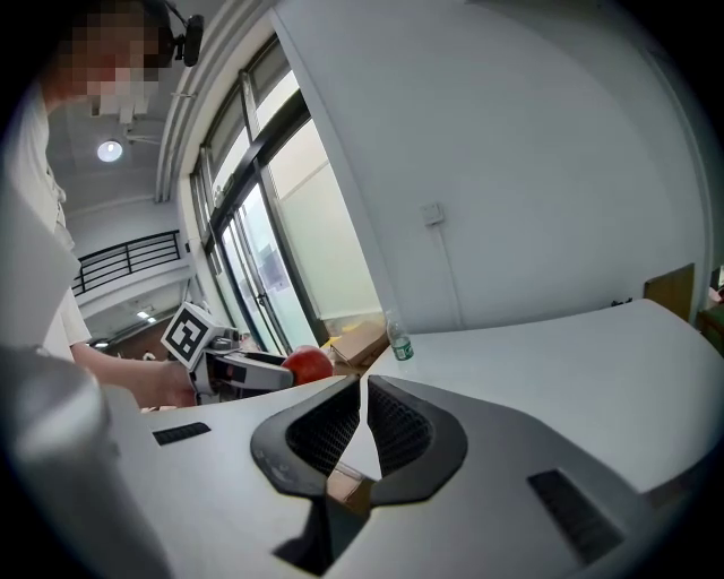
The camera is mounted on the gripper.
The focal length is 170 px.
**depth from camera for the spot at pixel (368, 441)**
35.8 centimetres

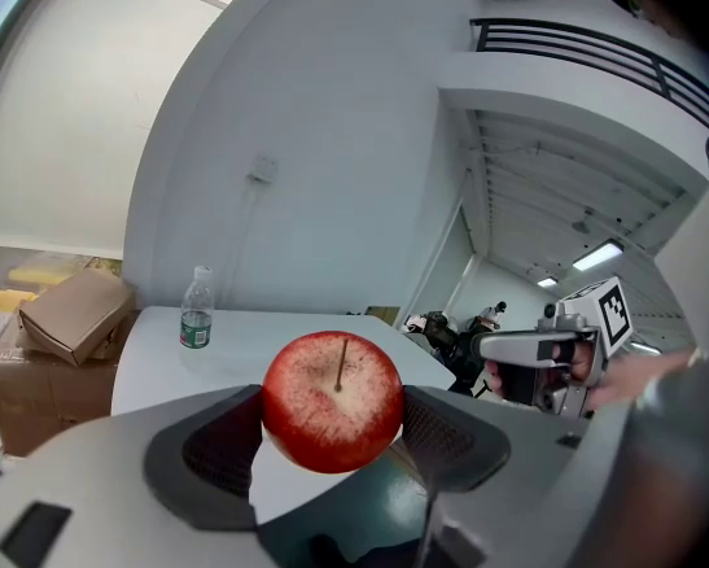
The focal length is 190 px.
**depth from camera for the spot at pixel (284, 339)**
58.5 centimetres

